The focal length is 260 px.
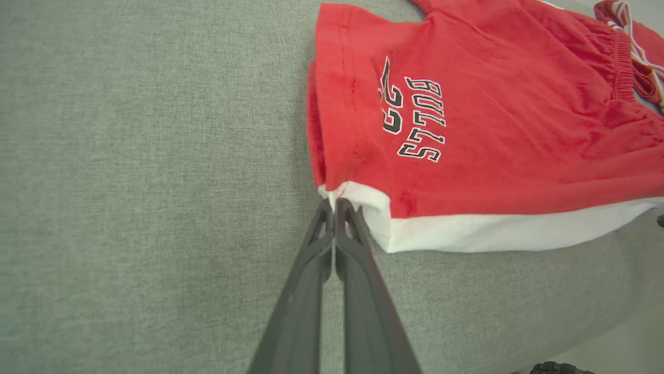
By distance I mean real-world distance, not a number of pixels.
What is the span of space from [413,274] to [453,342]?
0.130ft

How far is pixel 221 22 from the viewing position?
14.6 cm

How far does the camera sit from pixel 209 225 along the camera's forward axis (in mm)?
108

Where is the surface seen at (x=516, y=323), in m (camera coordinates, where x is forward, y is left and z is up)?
(0.137, -0.106, -0.081)

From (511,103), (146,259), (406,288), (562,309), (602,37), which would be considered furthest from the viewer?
(602,37)

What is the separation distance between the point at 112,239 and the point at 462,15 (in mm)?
268

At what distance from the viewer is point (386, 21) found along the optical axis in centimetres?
16.7

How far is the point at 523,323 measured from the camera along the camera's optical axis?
5.44 inches

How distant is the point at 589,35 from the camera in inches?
8.70

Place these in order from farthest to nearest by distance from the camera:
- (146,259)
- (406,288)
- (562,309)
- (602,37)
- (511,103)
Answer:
(602,37) > (511,103) > (562,309) > (406,288) > (146,259)

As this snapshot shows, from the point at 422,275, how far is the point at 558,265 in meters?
0.102

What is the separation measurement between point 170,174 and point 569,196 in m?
0.231

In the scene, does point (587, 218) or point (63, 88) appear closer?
point (63, 88)

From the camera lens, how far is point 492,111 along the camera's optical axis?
17.0 cm

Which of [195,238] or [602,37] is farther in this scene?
[602,37]

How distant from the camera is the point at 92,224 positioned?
9.8cm

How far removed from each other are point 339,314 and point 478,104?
159mm

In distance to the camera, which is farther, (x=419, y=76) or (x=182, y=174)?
(x=419, y=76)

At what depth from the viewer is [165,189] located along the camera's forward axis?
10.8cm

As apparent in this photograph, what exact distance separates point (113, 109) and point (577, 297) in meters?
0.285

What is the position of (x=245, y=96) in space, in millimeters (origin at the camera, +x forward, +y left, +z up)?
(131, 43, 43)

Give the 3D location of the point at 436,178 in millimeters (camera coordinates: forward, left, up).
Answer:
(145, -62, 1)

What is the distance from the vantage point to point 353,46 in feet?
0.471
